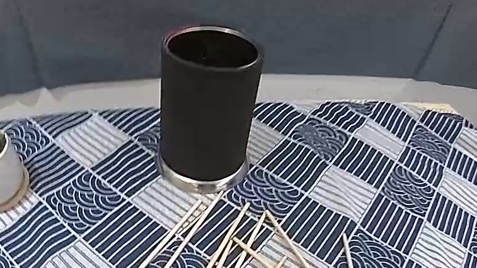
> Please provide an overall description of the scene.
A dark cylindrical container with metallic rims stands on a blue and white patchwork-patterned cloth. Several thin wooden sticks lie scattered in front of it, and part of a pale object is visible at the left edge. A dark grey-blue surface fills the background.
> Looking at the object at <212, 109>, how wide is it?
9.8 cm
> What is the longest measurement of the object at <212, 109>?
19.6 cm
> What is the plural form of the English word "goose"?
Geese
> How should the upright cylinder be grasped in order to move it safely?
Grip it firmly around its sides and keep it upright.
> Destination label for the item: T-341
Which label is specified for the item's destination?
T-341
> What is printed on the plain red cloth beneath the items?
The cloth is not plain red; it is patterned blue and white.
